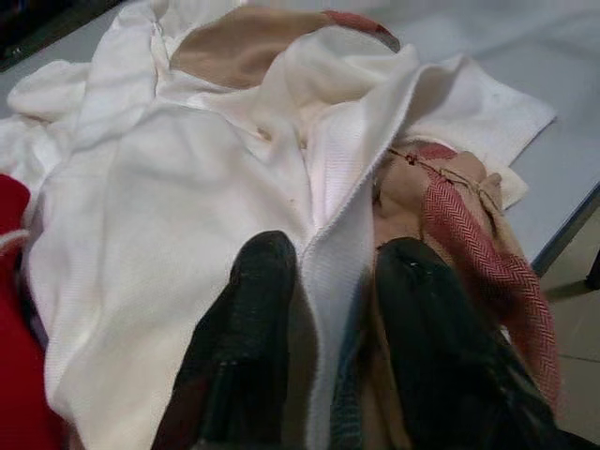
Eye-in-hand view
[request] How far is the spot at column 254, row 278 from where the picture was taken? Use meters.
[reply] 0.075
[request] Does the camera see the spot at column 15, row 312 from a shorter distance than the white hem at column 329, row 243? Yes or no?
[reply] No.
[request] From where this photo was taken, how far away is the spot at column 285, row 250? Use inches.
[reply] 3.4
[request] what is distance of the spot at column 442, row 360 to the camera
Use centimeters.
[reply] 6.1
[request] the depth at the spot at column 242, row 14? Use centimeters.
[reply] 21.4
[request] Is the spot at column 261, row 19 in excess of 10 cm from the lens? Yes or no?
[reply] Yes.
